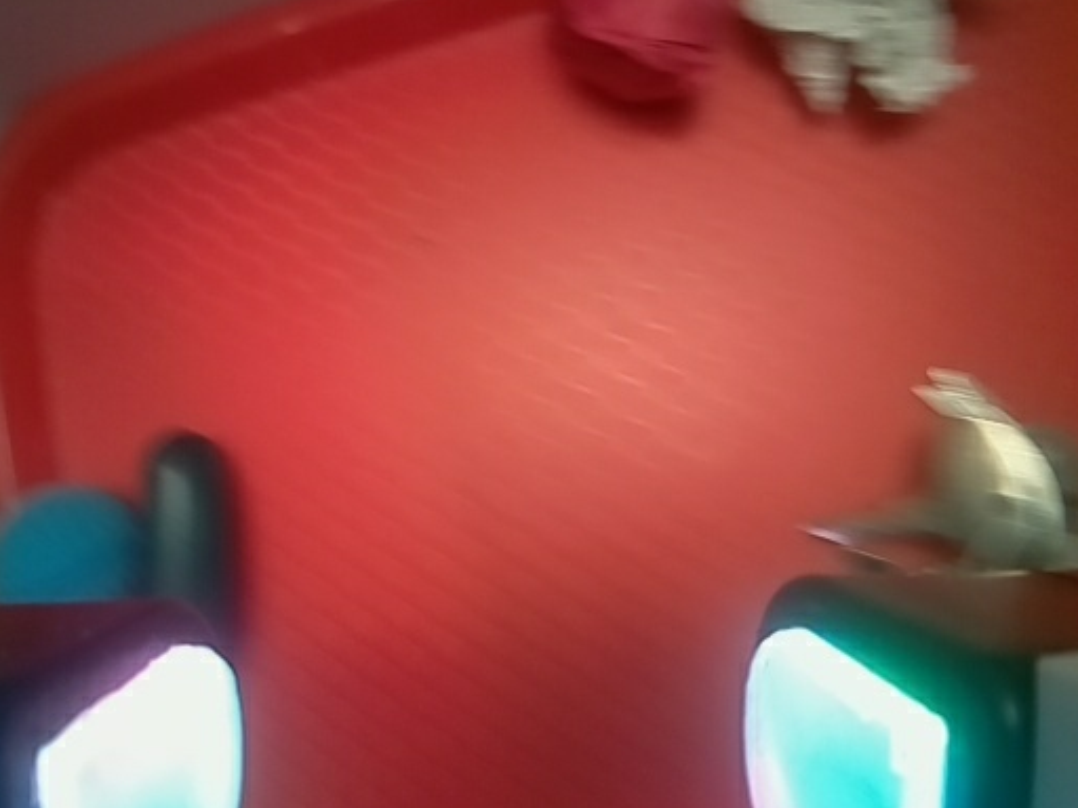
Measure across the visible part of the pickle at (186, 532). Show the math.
Actual span ≈ 2.2 cm
Edge pixels: (149, 535), (233, 530)
Apparent span = √((233 − 149)² + (535 − 530)²) = 84 px
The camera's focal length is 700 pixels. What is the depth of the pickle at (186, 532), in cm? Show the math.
Distance from the camera = focal length × actual span ÷ apparent span = 700 × 2.2 ÷ 84 = 18.3 cm
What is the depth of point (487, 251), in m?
0.20
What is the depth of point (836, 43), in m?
0.18
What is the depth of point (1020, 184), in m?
0.18
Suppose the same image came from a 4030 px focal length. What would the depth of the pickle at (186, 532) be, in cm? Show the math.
Distance from the camera = focal length × actual span ÷ apparent span = 4030 × 2.2 ÷ 84 = 105.5 cm
